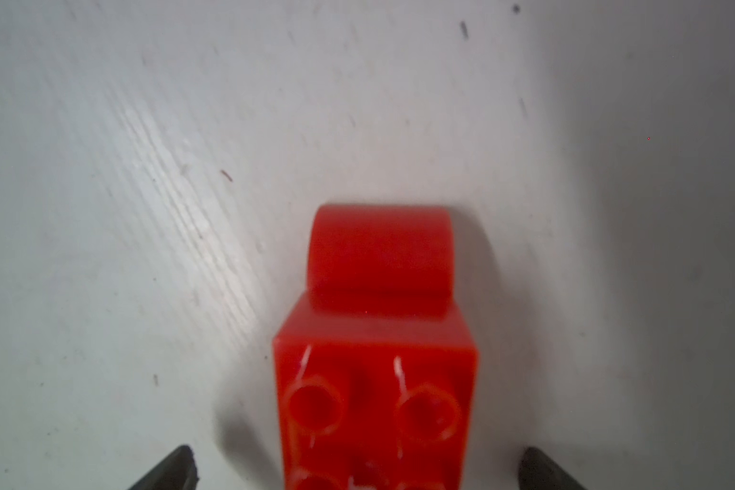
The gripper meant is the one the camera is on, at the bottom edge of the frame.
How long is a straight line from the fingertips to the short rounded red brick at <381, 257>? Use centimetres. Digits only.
6.2
